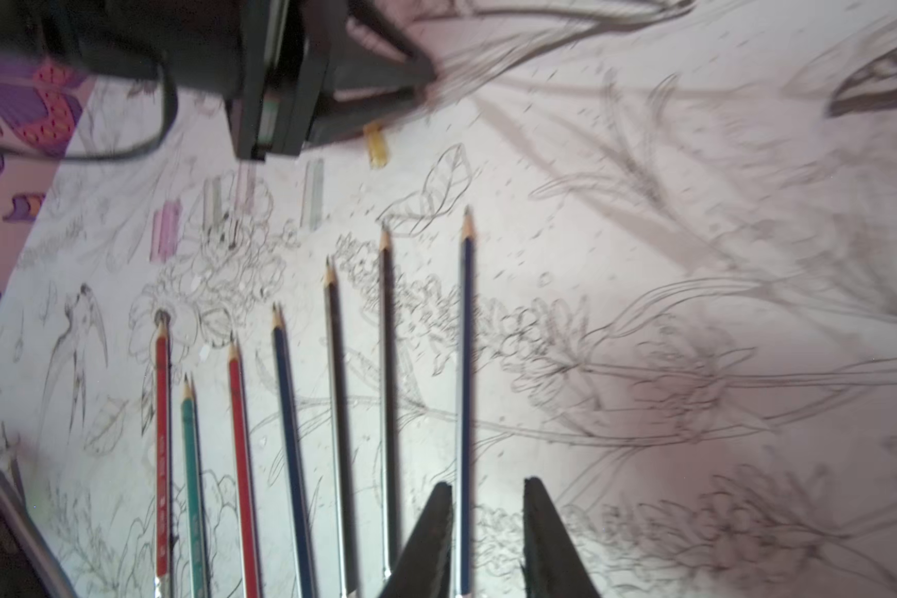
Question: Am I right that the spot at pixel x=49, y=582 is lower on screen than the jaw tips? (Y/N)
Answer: Y.

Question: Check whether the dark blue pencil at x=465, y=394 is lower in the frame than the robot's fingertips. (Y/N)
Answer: N.

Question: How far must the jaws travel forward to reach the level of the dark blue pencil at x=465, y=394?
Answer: 7.1 centimeters.

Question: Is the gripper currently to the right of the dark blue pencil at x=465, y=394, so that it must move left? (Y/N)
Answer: Y.

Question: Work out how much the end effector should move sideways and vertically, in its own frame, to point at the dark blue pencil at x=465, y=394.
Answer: 1.1 centimeters to the left / 2.5 centimeters down.

